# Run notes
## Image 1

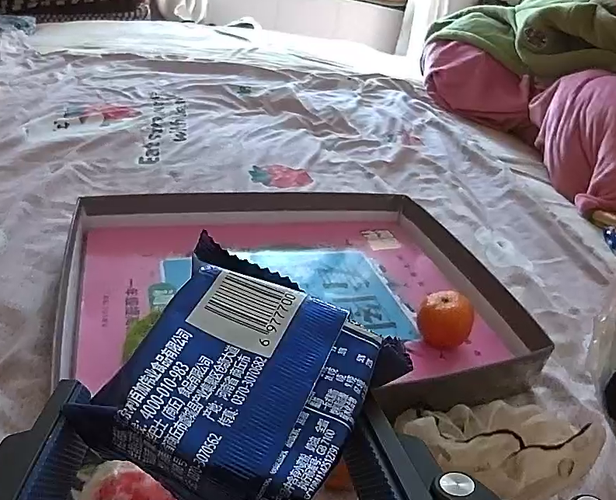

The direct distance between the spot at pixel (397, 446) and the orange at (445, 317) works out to 222 millimetres.
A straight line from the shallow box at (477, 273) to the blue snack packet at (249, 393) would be 314 millimetres long.
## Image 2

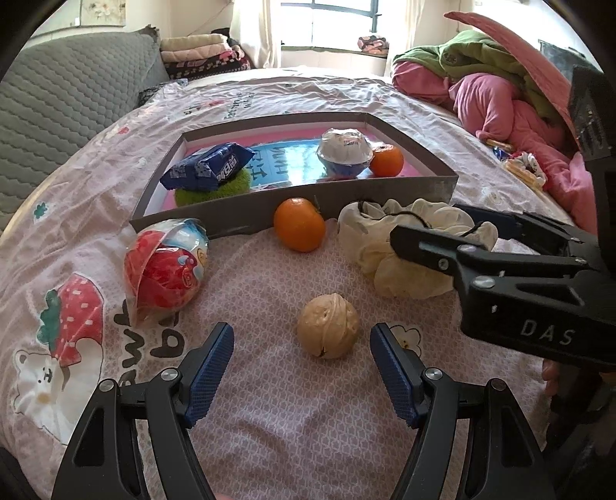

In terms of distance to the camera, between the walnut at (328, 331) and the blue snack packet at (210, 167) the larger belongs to the blue snack packet.
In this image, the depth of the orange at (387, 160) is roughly 212 millimetres.
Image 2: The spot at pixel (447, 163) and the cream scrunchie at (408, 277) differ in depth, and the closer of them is the cream scrunchie at (408, 277).
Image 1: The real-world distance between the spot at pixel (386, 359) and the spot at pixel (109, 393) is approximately 65 millimetres.
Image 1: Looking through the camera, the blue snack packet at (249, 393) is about 95 millimetres away.
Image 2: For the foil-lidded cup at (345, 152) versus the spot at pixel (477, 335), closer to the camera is the spot at pixel (477, 335).
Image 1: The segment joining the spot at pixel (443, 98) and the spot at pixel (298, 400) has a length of 1037 millimetres.
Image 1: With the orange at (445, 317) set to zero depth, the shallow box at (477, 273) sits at 68 millimetres.
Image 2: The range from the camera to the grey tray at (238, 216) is 171 millimetres.
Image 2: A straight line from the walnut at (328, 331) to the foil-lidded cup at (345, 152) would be 152 millimetres long.
